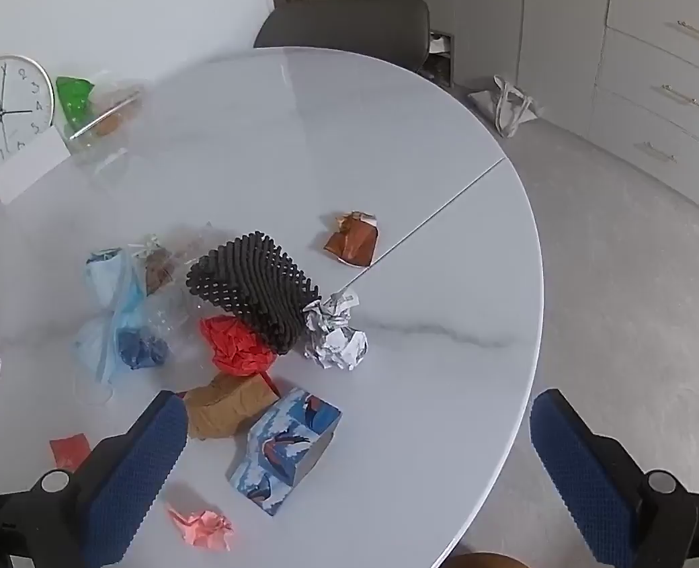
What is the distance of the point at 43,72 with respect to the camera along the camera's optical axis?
0.59m

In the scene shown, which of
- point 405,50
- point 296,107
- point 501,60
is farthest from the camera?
point 501,60

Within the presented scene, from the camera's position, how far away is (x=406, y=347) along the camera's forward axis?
1.207ft

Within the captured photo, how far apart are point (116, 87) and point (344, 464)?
92.6cm

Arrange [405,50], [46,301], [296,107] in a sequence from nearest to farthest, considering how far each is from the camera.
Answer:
[46,301] < [296,107] < [405,50]

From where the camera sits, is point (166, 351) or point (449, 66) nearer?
point (166, 351)

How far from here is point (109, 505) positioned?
0.07m

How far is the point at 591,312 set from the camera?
1160mm

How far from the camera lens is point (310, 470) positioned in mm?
309

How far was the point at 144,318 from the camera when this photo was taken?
39.7cm

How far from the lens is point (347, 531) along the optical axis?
276 millimetres

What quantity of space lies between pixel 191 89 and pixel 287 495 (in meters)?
0.83

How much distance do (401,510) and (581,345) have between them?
1.05 meters

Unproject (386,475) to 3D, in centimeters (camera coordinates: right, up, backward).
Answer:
(2.8, -15.1, -30.0)

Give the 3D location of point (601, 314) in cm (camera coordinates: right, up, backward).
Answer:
(80.5, -10.0, -115.1)

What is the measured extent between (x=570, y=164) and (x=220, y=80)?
149.6cm

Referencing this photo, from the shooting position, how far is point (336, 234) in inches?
17.43

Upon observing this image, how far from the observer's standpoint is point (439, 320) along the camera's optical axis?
1.246ft

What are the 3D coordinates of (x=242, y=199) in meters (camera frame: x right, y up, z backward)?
(-0.141, 0.110, -0.523)

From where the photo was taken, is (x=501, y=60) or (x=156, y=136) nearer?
(x=156, y=136)

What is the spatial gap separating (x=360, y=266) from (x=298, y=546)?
0.28 meters

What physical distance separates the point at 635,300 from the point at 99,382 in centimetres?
146.0

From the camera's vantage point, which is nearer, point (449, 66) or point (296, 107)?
point (296, 107)
